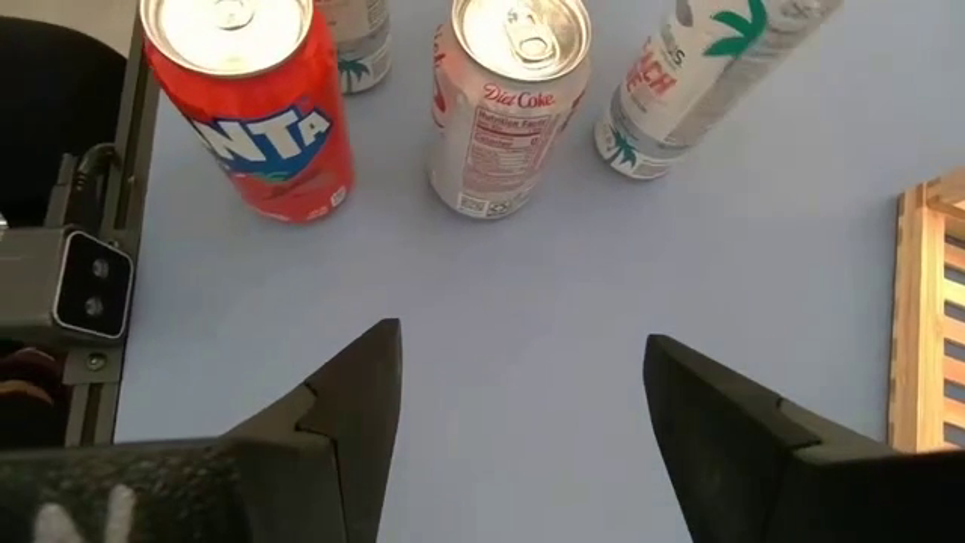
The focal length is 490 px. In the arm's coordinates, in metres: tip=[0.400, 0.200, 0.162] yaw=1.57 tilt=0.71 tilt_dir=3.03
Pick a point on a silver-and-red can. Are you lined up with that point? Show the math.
Silver-and-red can: pixel (510, 61)
Going straight down, the gripper lands at: (476, 412)
Gap right in the image ≈ 0.002 m
Gap up in the image ≈ 0.117 m
Image right, in the arm's axes = (cos(yaw), sin(yaw)) = (cos(1.57), sin(1.57)) = (0.001, 1.000)
Image up, in the arm's axes = (-sin(yaw), cos(yaw)) = (-1.000, 0.001)
Move = gap right × image right + gap up × image up = 0.002 × (0.001, 1.000) + 0.117 × (-1.000, 0.001) = (-0.117, 0.002) m
Goal = tip + move = (0.400, 0.200) + (-0.117, 0.002) = (0.283, 0.202) m
Length of the move = √((-0.117)² + 0.002²) = 0.117 m
Lined up (within 0.02 m)? 0.117 ≥ 0.02, so no
